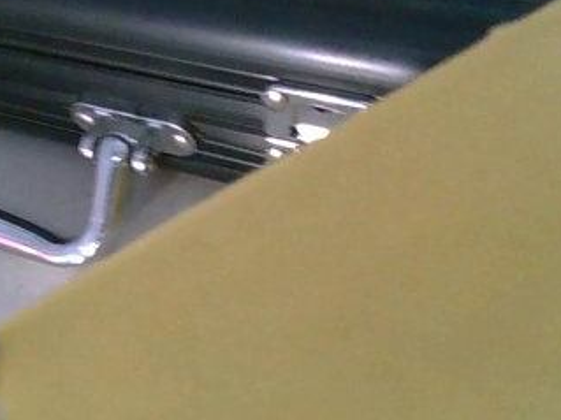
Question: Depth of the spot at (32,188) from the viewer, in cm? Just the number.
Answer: 20.4

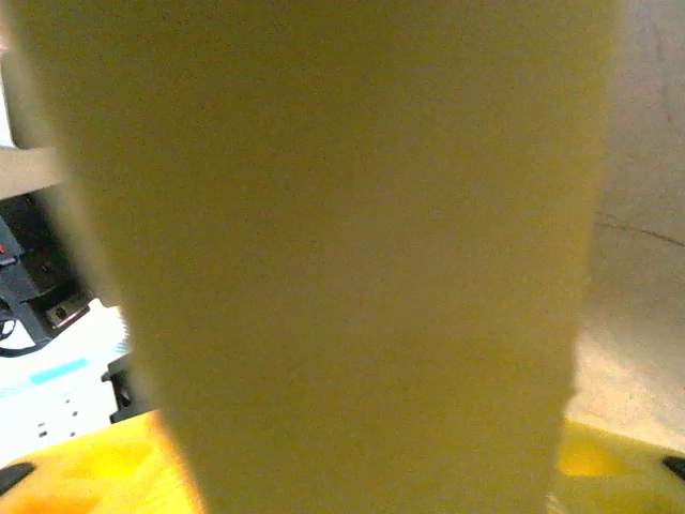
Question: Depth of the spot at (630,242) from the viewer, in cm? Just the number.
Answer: 6.5

